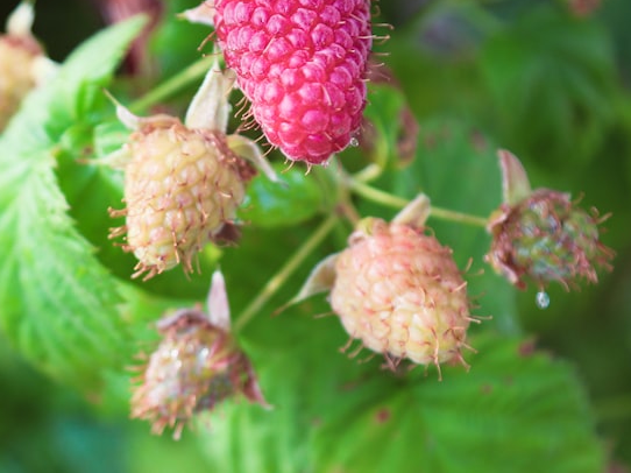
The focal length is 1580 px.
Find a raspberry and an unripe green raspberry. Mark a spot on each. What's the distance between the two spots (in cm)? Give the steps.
Raspberry: at (297, 41), depth: about 15.8 cm
Unripe green raspberry: at (193, 366), depth: about 17.4 cm
Difference across the image: about 3.7 cm
Depth difference = 17.4 - 15.8 = 1.6 cm
Distance = sqrt(difference across the image^2 + depth difference^2) = sqrt(3.7^2 + 1.6^2) = 4.0 cm
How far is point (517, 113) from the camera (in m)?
0.24
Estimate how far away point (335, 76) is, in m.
0.15
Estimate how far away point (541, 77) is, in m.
0.25
